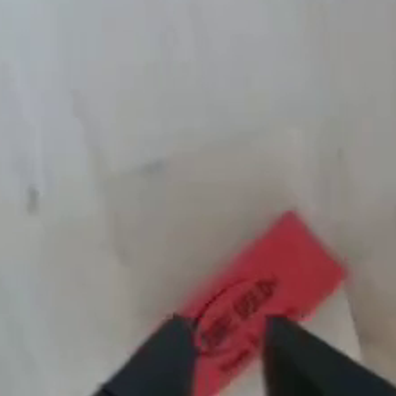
What's the distance to the spot at pixel (261, 394) from the camera position? 12.9 cm
From where this photo was taken, how far away is the flat red eraser at (253, 304)? 12.4 cm
What's the distance to the spot at pixel (200, 65) from the camera position? 13.1 cm
Kindly provide the distance between the spot at pixel (200, 65) and the spot at pixel (41, 15). 3.8 cm
How far does the camera sit from the spot at pixel (129, 145)? 13.3 cm
